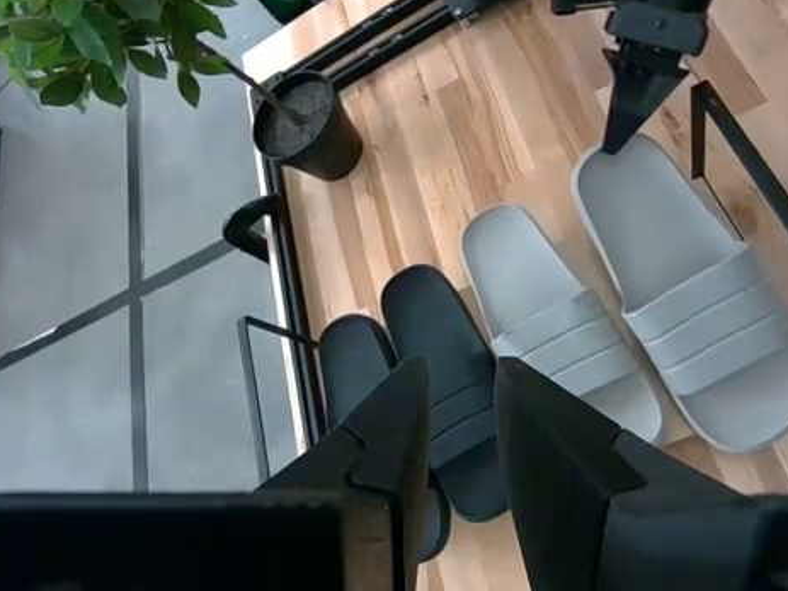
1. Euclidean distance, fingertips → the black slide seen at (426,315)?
16.6 in
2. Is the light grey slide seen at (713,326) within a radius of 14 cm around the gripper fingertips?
no
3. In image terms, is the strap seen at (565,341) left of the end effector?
no
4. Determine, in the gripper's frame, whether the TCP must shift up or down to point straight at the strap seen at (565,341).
down
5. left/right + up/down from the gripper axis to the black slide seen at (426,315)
left 0.3 in; down 5.9 in
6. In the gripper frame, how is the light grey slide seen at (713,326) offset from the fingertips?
right 7.8 in; down 4.0 in; forward 10.3 in
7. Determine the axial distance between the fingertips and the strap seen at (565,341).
11.9 in
